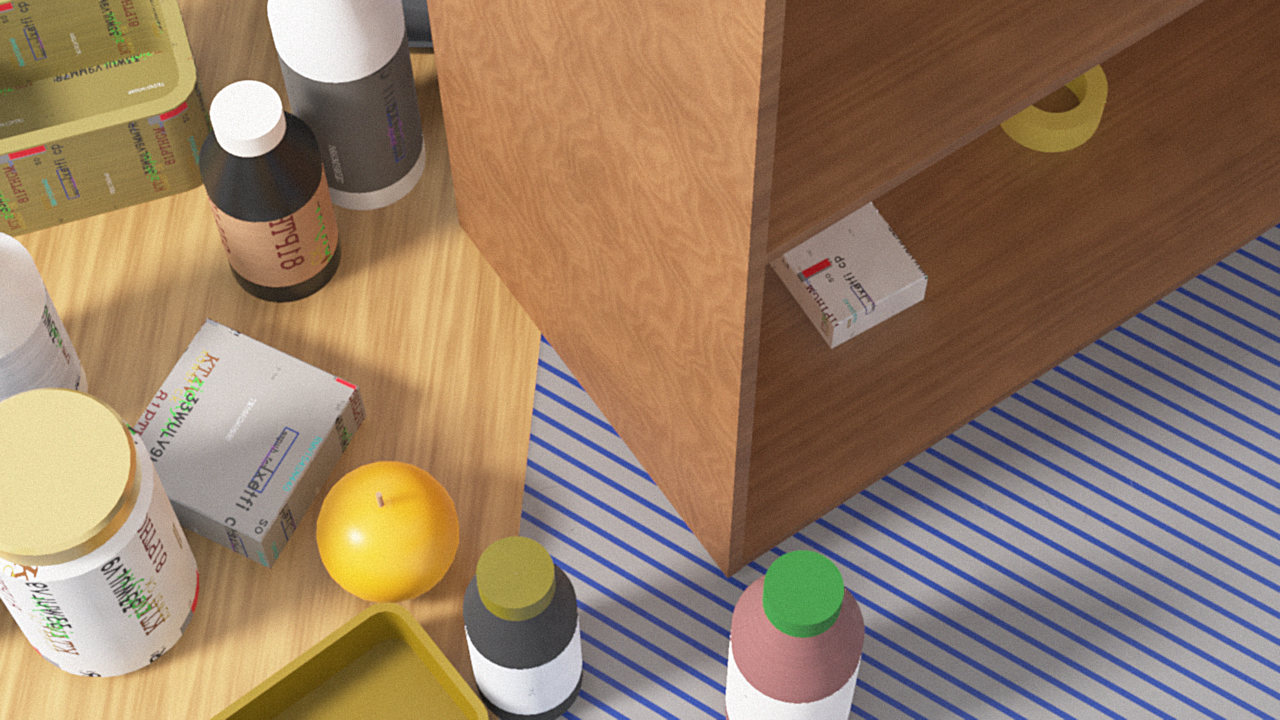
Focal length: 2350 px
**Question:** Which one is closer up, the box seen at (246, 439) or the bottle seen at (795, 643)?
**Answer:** The bottle

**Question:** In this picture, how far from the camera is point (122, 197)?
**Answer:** Approx. 43.5 inches

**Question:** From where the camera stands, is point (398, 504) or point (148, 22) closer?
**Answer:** Point (398, 504)

